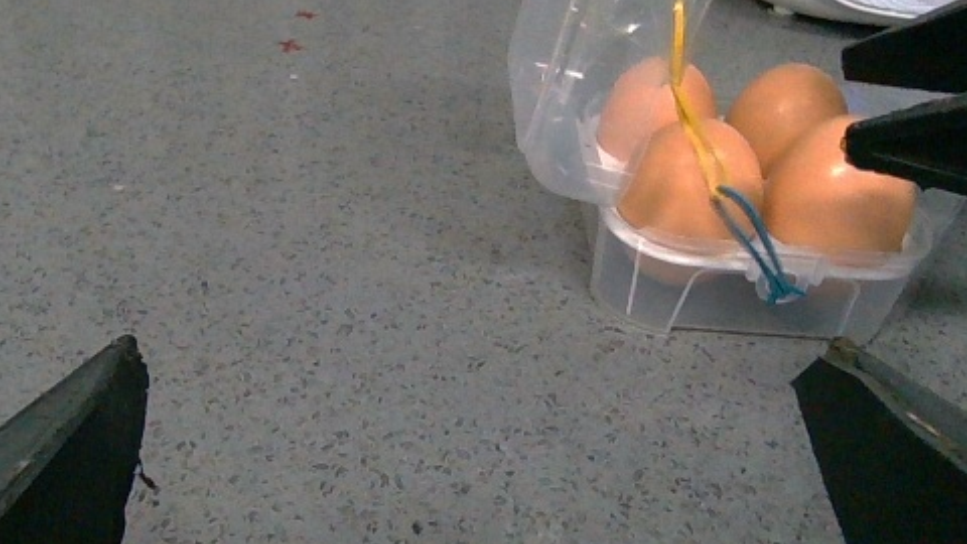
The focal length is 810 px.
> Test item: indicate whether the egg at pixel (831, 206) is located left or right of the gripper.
Right, as far as I can tell.
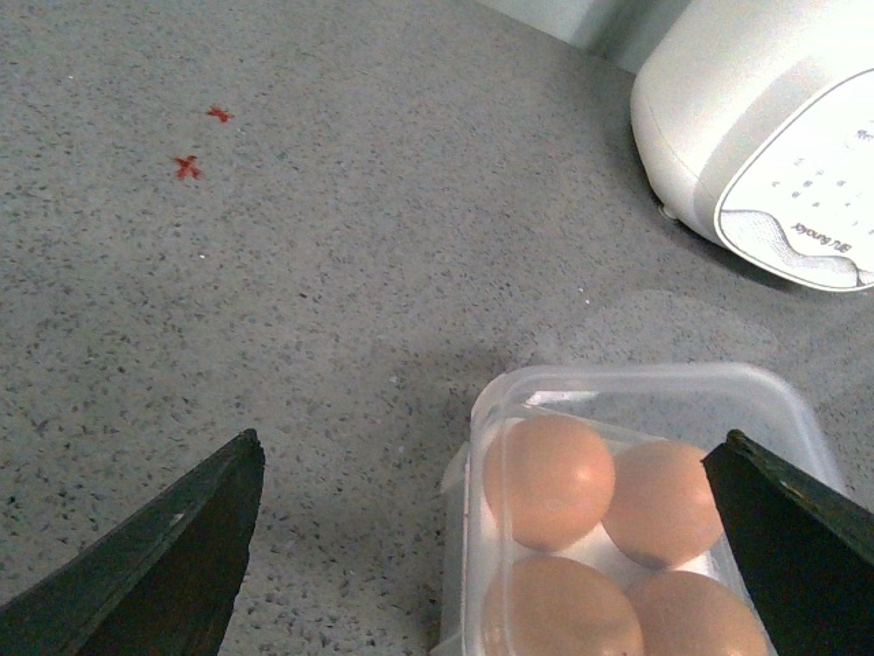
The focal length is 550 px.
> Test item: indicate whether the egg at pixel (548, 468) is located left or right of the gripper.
Right, as far as I can tell.
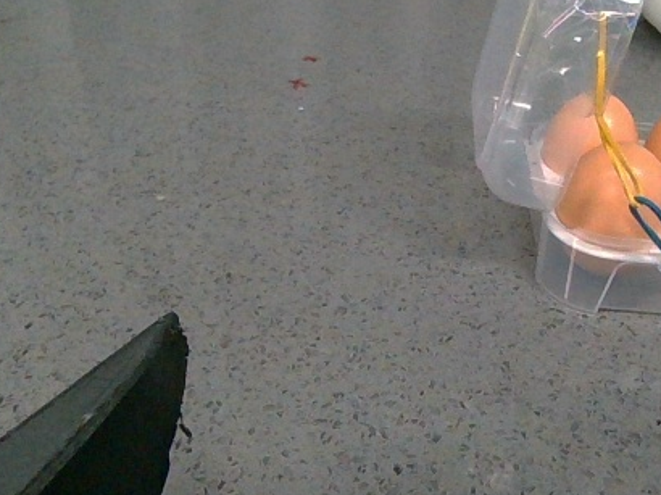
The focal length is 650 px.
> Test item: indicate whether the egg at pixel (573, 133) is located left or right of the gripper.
Right, as far as I can tell.
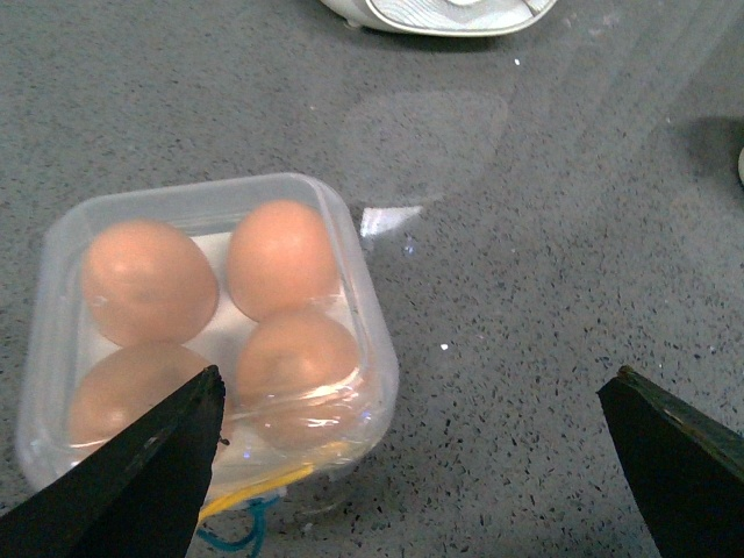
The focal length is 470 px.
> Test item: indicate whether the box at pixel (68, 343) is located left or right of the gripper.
Left, as far as I can tell.
